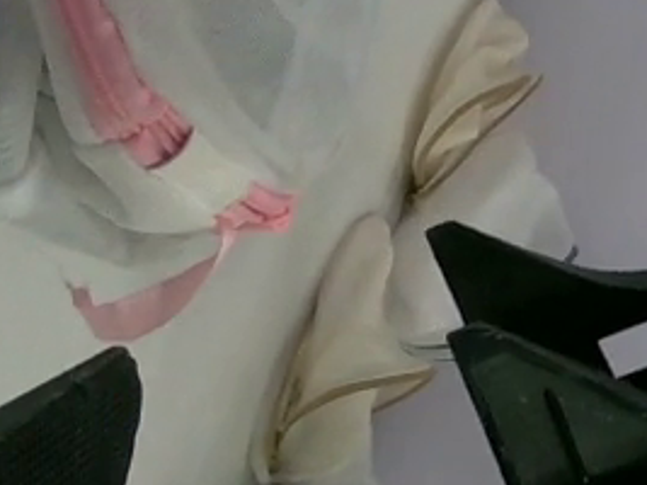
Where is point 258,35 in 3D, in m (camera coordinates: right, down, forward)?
(-0.013, -0.044, 0.205)

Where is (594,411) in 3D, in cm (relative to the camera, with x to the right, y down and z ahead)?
(8.7, 5.4, 29.6)

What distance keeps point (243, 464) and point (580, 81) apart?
457 mm

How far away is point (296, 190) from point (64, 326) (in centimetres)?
16.6

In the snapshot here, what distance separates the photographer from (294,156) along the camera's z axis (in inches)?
9.17

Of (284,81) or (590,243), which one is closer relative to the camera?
(284,81)

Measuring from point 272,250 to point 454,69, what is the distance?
0.250 m

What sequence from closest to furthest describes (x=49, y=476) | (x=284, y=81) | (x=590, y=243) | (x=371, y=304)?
(x=49, y=476) < (x=284, y=81) < (x=371, y=304) < (x=590, y=243)

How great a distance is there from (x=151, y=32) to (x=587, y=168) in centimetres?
71.0

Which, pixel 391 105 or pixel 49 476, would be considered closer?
pixel 49 476

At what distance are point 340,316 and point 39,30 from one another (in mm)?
483

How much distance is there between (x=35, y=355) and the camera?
363mm

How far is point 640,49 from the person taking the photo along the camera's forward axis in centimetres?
83.9

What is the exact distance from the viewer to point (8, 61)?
0.608ft

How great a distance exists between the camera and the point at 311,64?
22.8 cm

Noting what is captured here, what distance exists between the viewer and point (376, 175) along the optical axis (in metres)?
0.699

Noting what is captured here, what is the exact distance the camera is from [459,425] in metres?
0.837

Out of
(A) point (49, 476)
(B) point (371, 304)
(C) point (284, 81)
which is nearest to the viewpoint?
(A) point (49, 476)

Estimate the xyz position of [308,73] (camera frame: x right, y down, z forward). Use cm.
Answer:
(-0.3, -4.0, 22.8)

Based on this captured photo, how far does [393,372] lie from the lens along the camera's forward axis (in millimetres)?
639

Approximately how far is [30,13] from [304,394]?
0.488 m

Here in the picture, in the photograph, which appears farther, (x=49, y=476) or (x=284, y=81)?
(x=284, y=81)

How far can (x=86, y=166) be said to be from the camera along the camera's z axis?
199mm
